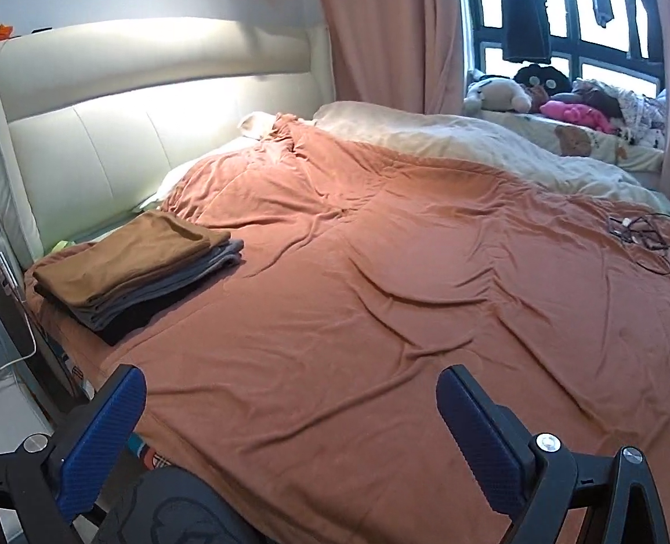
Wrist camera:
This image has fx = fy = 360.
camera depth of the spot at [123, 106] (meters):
0.90
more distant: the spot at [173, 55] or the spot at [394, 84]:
spot at [394, 84]
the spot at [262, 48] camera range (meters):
1.43
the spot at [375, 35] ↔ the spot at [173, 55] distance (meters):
0.87
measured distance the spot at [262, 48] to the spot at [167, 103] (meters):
0.65
